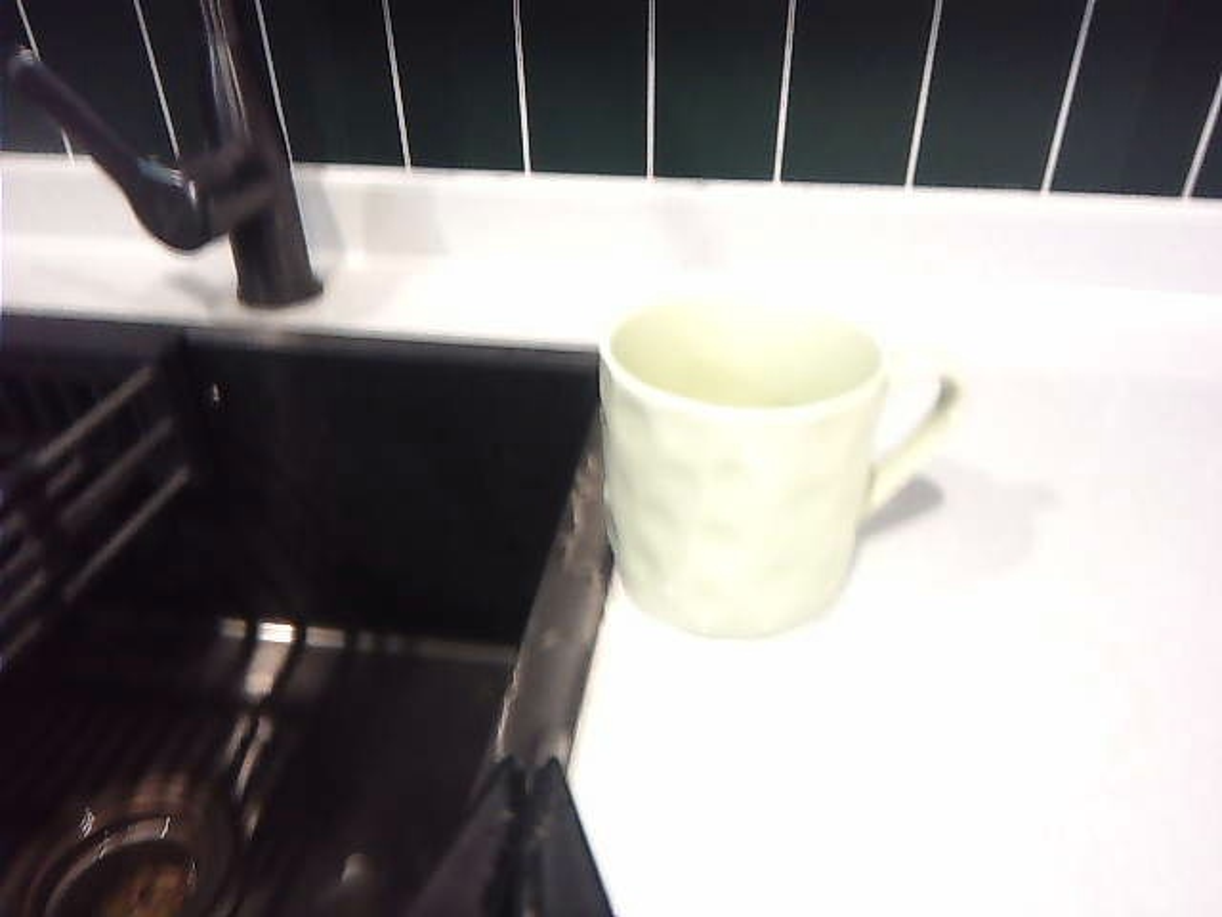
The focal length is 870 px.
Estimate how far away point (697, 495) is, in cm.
25.8
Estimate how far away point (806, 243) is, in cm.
53.4
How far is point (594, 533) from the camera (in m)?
0.336
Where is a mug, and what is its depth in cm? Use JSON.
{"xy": [690, 526], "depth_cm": 26.7}
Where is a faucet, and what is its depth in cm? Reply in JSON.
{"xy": [231, 191], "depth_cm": 46.1}
